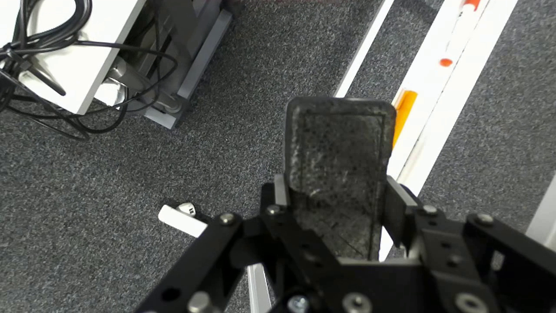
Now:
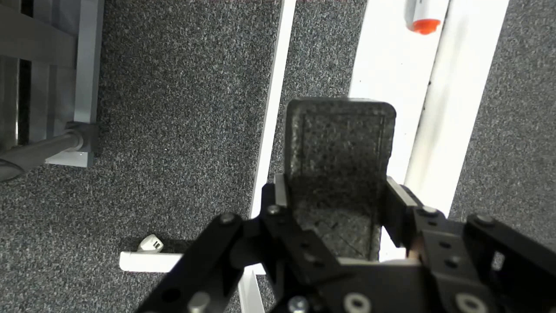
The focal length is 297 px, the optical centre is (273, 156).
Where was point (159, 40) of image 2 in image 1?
[253, 61]
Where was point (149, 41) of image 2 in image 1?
[246, 60]
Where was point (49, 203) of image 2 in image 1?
[126, 149]
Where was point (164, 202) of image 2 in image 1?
[208, 180]
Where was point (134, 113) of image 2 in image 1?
[215, 105]
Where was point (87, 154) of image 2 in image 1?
[175, 120]
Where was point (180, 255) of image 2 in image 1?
[206, 225]
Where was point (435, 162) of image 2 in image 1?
[437, 128]
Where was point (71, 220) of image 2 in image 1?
[135, 168]
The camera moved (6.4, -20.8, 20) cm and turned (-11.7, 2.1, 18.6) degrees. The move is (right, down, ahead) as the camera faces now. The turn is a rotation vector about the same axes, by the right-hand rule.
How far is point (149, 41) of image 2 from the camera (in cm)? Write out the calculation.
Same point in image 1: (246, 60)
Lens distortion: small
With the camera's turn undone = (246, 60) rotated by (11.7, -2.1, -18.6) degrees = (190, 5)
Parallax in x = 190 - 149 = 41 px
Pixels from centre = 190 - 273 = -83 px
Depth = (focal length * move right - pixels from centre * move ahead) / parallax = (297 * 6.4 - (-83) * 20) / 41 = (1900.8 - (-1660)) / 41 = 3560.8 / 41 = 86.8 cm
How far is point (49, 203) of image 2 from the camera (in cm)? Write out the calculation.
Same point in image 1: (126, 149)
Lens distortion: small
With the camera's turn undone = (126, 149) rotated by (11.7, -2.1, -18.6) degrees = (107, 139)
Parallax in y = 139 - 203 = -64 px
Pixels from centre = 139 - 156 = -17 px
Depth = (focal length * move down - pixels from centre * move ahead) / parallax = (297 * (-20.8) - (-17) * 20) / (-64) = (-6177.6 - (-340)) / (-64) = -5837.6 / (-64) = 91.2 cm
